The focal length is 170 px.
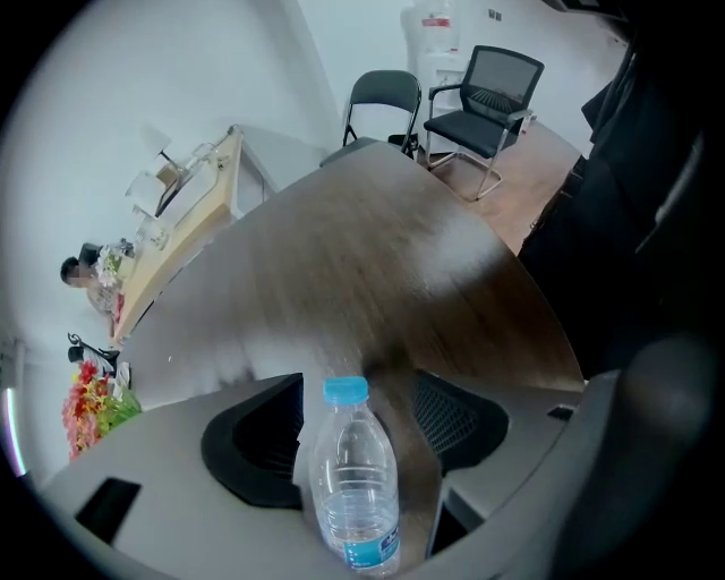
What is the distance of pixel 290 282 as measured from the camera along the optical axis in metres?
0.187

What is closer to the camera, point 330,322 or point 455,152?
point 330,322

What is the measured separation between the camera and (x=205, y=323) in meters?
0.196

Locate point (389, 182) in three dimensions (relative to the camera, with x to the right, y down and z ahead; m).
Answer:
(0.040, -0.140, 0.210)

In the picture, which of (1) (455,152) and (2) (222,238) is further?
(1) (455,152)

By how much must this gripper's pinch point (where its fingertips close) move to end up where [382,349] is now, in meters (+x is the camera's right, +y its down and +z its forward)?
(0.012, 0.003, 0.034)

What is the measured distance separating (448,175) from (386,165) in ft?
4.594

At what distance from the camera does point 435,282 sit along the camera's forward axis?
0.154 m

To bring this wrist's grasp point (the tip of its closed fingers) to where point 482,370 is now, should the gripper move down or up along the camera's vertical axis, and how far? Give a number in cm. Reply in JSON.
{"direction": "down", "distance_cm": 2.0}

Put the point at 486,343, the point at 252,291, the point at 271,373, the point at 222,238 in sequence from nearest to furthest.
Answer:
1. the point at 486,343
2. the point at 271,373
3. the point at 252,291
4. the point at 222,238

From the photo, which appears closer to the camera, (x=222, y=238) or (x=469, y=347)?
(x=469, y=347)

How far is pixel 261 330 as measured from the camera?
0.174 meters

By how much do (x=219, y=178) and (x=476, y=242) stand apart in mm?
671

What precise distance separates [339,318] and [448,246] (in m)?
0.133

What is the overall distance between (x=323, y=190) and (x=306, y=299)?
16.4 cm

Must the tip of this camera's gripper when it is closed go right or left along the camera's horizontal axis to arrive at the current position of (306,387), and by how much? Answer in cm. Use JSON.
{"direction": "left", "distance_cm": 5.8}

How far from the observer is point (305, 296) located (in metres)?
0.177

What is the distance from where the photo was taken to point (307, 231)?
20.7 cm

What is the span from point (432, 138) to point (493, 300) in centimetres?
165.4

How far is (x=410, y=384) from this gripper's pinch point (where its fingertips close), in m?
0.051

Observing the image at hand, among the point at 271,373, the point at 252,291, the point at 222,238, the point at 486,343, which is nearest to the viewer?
the point at 486,343

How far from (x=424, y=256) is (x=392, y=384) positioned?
12.4cm

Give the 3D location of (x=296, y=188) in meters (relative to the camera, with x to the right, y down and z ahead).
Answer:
(-0.102, -0.157, 0.246)

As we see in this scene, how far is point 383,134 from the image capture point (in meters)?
1.000

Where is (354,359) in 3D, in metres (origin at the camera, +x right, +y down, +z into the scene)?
(-0.005, 0.067, 0.146)

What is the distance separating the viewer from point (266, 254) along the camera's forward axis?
20.9cm

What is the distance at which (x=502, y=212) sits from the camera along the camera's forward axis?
0.990 m
